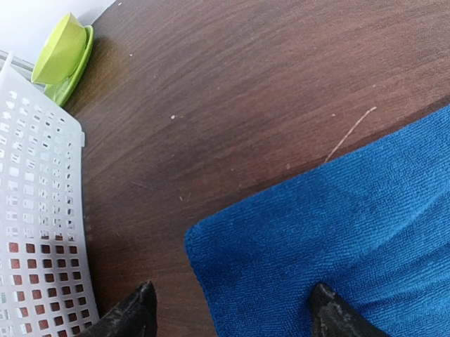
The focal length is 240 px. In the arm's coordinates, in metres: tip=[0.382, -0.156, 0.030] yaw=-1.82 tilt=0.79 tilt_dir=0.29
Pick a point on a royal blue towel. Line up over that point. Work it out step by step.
Royal blue towel: at (358, 225)
Where the gripper would land: (249, 289)
Error right in the image ≈ 0.052 m
Error up in the image ≈ 0.030 m
Image right, in the arm's axes = (cos(yaw), sin(yaw)) = (cos(-1.82), sin(-1.82)) = (-0.247, -0.969)
Image up, in the arm's axes = (-sin(yaw), cos(yaw)) = (0.969, -0.247)
Move = error right × image right + error up × image up = 0.052 × (-0.247, -0.969) + 0.030 × (0.969, -0.247) = (0.016, -0.058) m
New position = tip + move = (0.382, -0.156) + (0.016, -0.058) = (0.398, -0.214) m
Distance to move = √(0.016² + (-0.058)²) = 0.060 m
Lined up already (within 0.02 m)? 0.060 ≥ 0.02, so no
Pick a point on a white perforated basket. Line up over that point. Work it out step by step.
White perforated basket: at (47, 301)
Where the gripper would land: (249, 289)
Error right in the image ≈ -0.123 m
Error up in the image ≈ -0.029 m
Image right, in the arm's axes = (cos(yaw), sin(yaw)) = (cos(-1.82), sin(-1.82)) = (-0.247, -0.969)
Image up, in the arm's axes = (-sin(yaw), cos(yaw)) = (0.969, -0.247)
Move = error right × image right + error up × image up = -0.123 × (-0.247, -0.969) + (-0.029) × (0.969, -0.247) = (0.002, 0.126) m
New position = tip + move = (0.382, -0.156) + (0.002, 0.126) = (0.384, -0.030) m
Distance to move = √(0.002² + 0.126²) = 0.126 m
Lined up already (within 0.02 m)? 0.126 ≥ 0.02, so no
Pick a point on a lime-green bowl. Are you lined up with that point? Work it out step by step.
Lime-green bowl: at (60, 56)
Where the gripper would land: (249, 289)
Error right in the image ≈ -0.228 m
Error up in the image ≈ 0.225 m
Image right, in the arm's axes = (cos(yaw), sin(yaw)) = (cos(-1.82), sin(-1.82)) = (-0.247, -0.969)
Image up, in the arm's axes = (-sin(yaw), cos(yaw)) = (0.969, -0.247)
Move = error right × image right + error up × image up = -0.228 × (-0.247, -0.969) + 0.225 × (0.969, -0.247) = (0.274, 0.165) m
New position = tip + move = (0.382, -0.156) + (0.274, 0.165) = (0.656, 0.009) m
Distance to move = √(0.274² + 0.165²) = 0.320 m
Lined up (within 0.02 m)? 0.320 ≥ 0.02, so no
